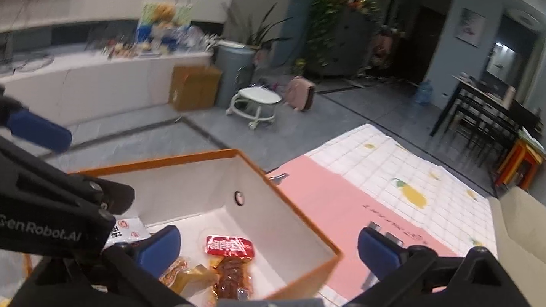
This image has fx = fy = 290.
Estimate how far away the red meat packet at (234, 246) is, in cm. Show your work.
Physical span ≈ 6.7 cm
Endpoints: (205, 244), (254, 249)
Span in pixels = √((254 - 205)² + (249 - 244)²) = 49 px
Depth = focal length · physical span / span in pixels = 290 · 6.7 / 49 = 39.7 cm
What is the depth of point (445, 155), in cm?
249.1
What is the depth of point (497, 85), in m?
3.665
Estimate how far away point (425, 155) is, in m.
2.302
